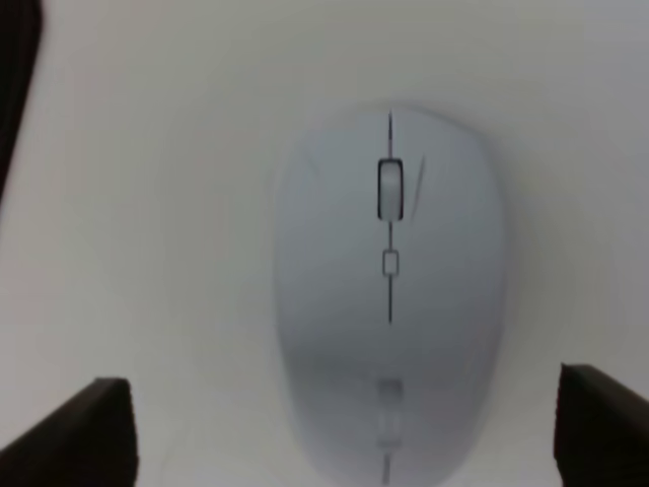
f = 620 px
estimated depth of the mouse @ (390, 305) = 0.169 m
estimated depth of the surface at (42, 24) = 0.179 m
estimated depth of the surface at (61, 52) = 0.178 m
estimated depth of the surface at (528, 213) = 0.177 m
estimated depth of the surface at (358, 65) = 0.177 m
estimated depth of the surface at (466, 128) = 0.176 m
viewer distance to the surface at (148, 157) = 0.178 m
